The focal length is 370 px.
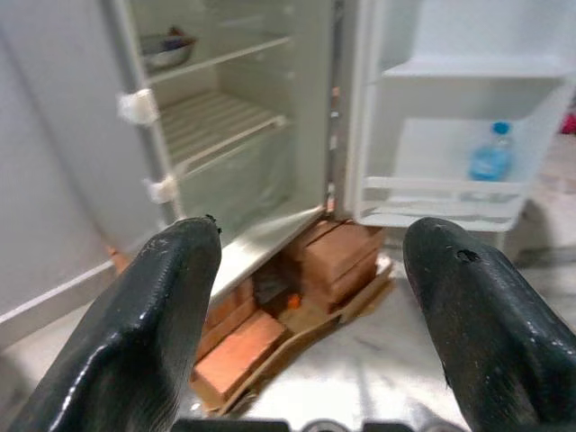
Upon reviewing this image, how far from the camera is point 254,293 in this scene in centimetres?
87.7

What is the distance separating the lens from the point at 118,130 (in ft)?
1.55

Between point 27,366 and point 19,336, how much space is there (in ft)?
0.31

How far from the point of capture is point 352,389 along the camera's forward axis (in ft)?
2.71

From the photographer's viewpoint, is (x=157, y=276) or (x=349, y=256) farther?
(x=349, y=256)

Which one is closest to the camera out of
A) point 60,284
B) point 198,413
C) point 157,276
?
point 157,276

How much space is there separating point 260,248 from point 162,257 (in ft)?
2.54

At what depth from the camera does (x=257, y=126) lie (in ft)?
2.57

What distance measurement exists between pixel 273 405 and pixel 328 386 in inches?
5.19

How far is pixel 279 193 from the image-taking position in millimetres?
938

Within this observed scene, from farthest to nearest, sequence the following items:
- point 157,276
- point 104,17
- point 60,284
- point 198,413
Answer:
point 60,284 → point 198,413 → point 104,17 → point 157,276

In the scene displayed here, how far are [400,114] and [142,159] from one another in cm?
52.9

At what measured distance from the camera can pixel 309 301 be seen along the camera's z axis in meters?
1.00

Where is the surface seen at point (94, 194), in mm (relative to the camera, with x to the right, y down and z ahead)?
(-418, -39, 768)

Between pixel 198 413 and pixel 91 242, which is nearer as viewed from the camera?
pixel 198 413

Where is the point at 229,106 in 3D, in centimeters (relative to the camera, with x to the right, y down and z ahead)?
(-14.6, -25.2, 86.0)

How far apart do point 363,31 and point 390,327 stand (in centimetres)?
70.8

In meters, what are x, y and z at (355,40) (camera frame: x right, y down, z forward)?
(0.117, -0.315, 0.659)

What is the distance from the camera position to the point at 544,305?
61mm

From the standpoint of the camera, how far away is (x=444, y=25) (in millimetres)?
639

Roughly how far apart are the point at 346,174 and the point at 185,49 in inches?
17.21

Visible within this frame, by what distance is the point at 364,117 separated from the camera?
2.251ft
